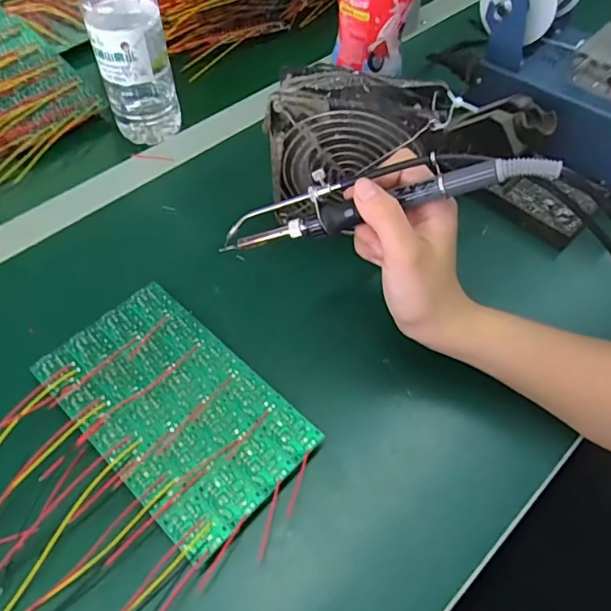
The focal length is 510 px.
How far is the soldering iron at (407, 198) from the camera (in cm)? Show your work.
Edges: (234, 226), (561, 172)
Real span parallel to the image plane ≈ 20.0 cm
Apparent span = √((561 − 234)² + (226 − 172)²) = 331 px
Distance from the camera = focal length × real span ÷ apparent span = 510 × 20.0 ÷ 331 = 30.8 cm
